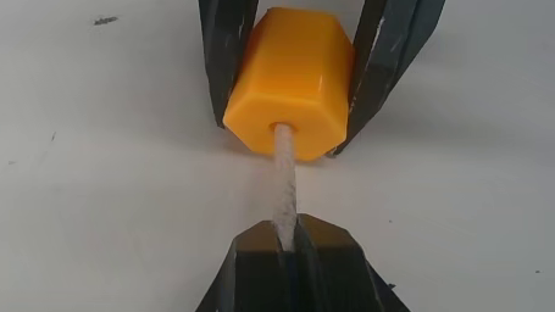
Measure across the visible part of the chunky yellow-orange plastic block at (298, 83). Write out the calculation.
Real size: about 2.8 cm
Edge pixels: (240, 73), (348, 93)
Size in the image = sqrt((348 - 240)^2 + (93 - 73)^2) = 110 px
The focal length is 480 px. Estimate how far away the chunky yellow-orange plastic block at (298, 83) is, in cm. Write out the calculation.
Depth = focal length * real size / size in the image = 480 * 2.8 / 110 = 12.2 cm
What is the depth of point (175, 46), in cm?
15.5
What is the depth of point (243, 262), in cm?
7.6
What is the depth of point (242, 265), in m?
0.076
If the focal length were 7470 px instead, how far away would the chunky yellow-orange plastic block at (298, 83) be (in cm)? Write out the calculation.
Depth = focal length * real size / size in the image = 7470 * 2.8 / 110 = 190.1 cm
